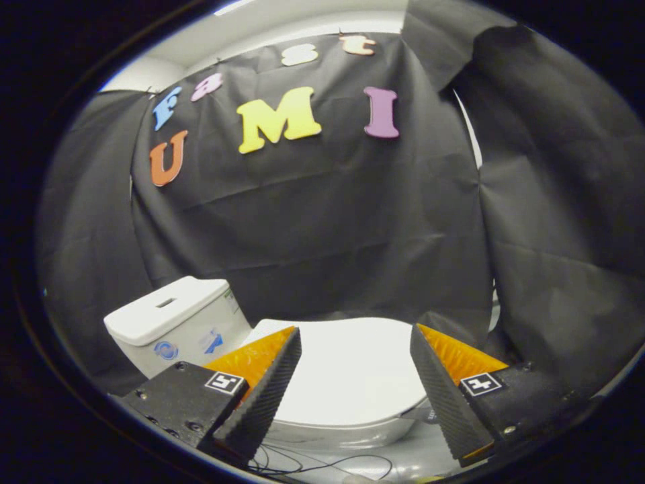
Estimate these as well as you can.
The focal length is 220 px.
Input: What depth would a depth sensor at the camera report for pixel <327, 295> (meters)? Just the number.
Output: 1.089
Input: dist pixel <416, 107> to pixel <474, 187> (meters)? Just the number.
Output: 0.517
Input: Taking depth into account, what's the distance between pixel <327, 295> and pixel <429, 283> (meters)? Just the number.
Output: 0.526
